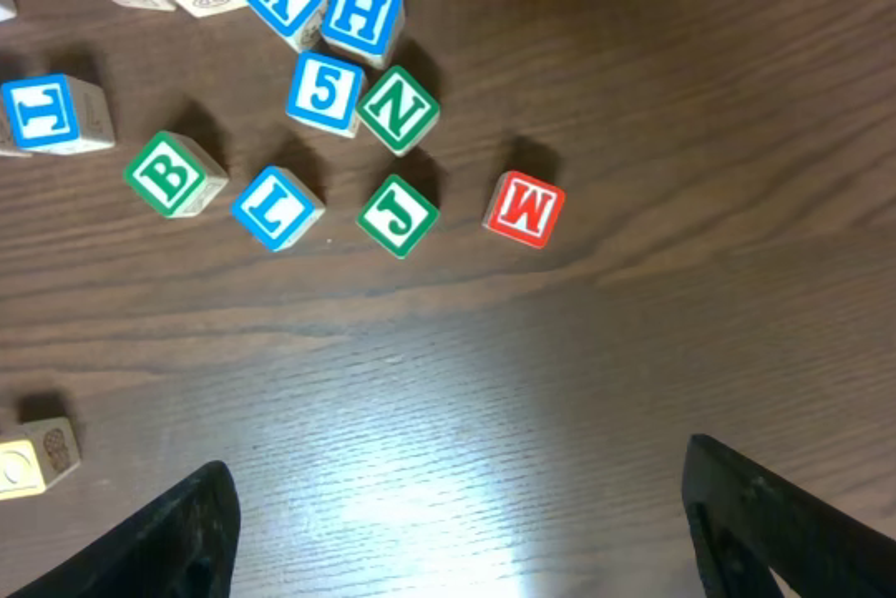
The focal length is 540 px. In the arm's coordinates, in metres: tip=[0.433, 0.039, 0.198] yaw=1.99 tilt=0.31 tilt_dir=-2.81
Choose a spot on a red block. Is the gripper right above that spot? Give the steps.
Red block: at (526, 201)
Going straight down, the gripper lands at: (434, 314)
Gap right in the picture ≈ 0.043 m
Gap up in the picture ≈ 0.061 m
Picture right, in the arm's axes = (cos(yaw), sin(yaw)) = (cos(1.99), sin(1.99)) = (-0.407, 0.913)
Picture up, in the arm's axes = (-sin(yaw), cos(yaw)) = (-0.913, -0.407)
Move = gap right × picture right + gap up × picture up = 0.043 × (-0.407, 0.913) + 0.061 × (-0.913, -0.407) = (-0.073, 0.014) m
Target = tip + move = (0.433, 0.039) + (-0.073, 0.014) = (0.360, 0.053) m
Length of the move = √((-0.073)² + 0.014²) = 0.074 m
Lined up (within 0.02 m)? 0.074 ≥ 0.02, so no
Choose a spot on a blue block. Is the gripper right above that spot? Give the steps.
Blue block: at (279, 208)
Going straight down, the gripper lands at: (434, 314)
Gap right in the picture ≈ -0.075 m
Gap up in the picture ≈ 0.056 m
Picture right, in the arm's axes = (cos(yaw), sin(yaw)) = (cos(1.99), sin(1.99)) = (-0.407, 0.913)
Picture up, in the arm's axes = (-sin(yaw), cos(yaw)) = (-0.913, -0.407)
Move = gap right × picture right + gap up × picture up = -0.075 × (-0.407, 0.913) + 0.056 × (-0.913, -0.407) = (-0.021, -0.091) m
Target = tip + move = (0.433, 0.039) + (-0.021, -0.091) = (0.412, -0.052) m
Length of the move = √((-0.021)² + (-0.091)²) = 0.093 m
Lined up (within 0.02 m)? 0.093 ≥ 0.02, so no
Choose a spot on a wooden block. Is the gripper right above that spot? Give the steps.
Wooden block: at (29, 459)
Going straight down, the gripper lands at: (434, 314)
Gap right in the picture ≈ -0.209 m
Gap up in the picture ≈ -0.072 m
Picture right, in the arm's axes = (cos(yaw), sin(yaw)) = (cos(1.99), sin(1.99)) = (-0.407, 0.913)
Picture up, in the arm's axes = (-sin(yaw), cos(yaw)) = (-0.913, -0.407)
Move = gap right × picture right + gap up × picture up = -0.209 × (-0.407, 0.913) + (-0.072) × (-0.913, -0.407) = (0.151, -0.162) m
Target = tip + move = (0.433, 0.039) + (0.151, -0.162) = (0.584, -0.123) m
Length of the move = √(0.151² + (-0.162)²) = 0.221 m
Lined up (within 0.02 m)? 0.221 ≥ 0.02, so no
